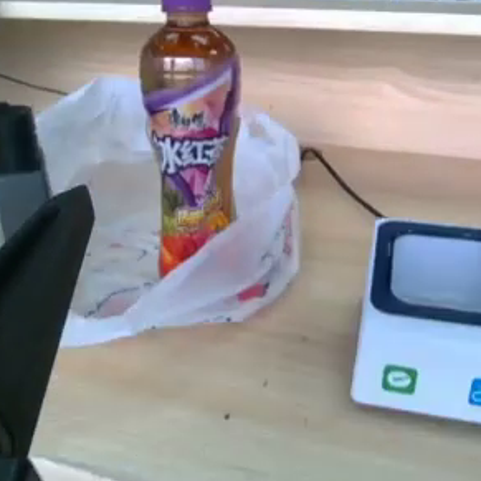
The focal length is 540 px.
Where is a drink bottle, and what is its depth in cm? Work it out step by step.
Pixel: (190, 108)
Edge pixels: (149, 128), (238, 128)
Size in the image = 238 - 149 = 89 px
Actual size ≈ 5.7 cm
Distance from the camera = focal length × actual size / size in the image = 540 × 5.7 / 89 = 34.6 cm
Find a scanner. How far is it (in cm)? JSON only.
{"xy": [448, 323], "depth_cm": 28.9}
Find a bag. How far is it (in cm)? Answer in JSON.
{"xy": [121, 240], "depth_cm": 47.3}
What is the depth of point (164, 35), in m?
0.33
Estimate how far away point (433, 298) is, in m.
0.31
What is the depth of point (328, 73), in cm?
65.5
